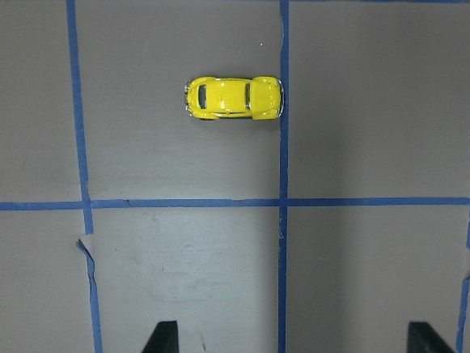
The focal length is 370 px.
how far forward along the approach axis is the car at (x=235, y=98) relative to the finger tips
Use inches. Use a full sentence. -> Depth-wise, along the approach, the car at (x=235, y=98) lies in front of the fingers by 10.6 inches.
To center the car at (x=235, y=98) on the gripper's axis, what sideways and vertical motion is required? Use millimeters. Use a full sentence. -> Aligning the claw with the car at (x=235, y=98) in gripper coordinates takes 41 millimeters left and 137 millimeters up.
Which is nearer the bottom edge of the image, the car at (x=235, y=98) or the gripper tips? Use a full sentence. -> The gripper tips are closer to the bottom edge than the car at (x=235, y=98).
